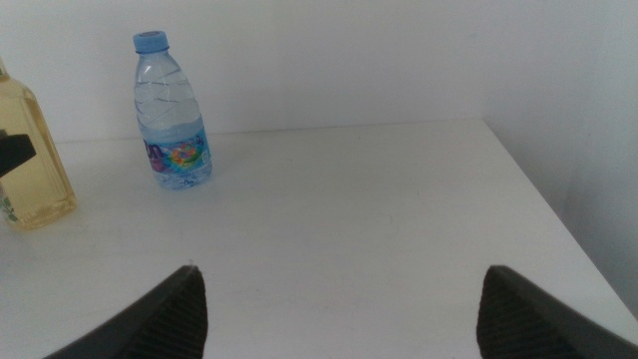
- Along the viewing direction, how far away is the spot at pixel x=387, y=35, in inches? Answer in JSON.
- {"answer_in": 23.0}
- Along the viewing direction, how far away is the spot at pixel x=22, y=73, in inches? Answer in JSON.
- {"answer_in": 23.6}
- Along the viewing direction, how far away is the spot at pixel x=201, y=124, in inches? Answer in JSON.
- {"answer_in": 20.3}
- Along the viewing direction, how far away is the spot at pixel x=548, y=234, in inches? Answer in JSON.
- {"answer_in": 15.9}
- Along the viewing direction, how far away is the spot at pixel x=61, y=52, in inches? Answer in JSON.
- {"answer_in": 23.1}
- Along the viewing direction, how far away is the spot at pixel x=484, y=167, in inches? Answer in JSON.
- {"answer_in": 20.5}
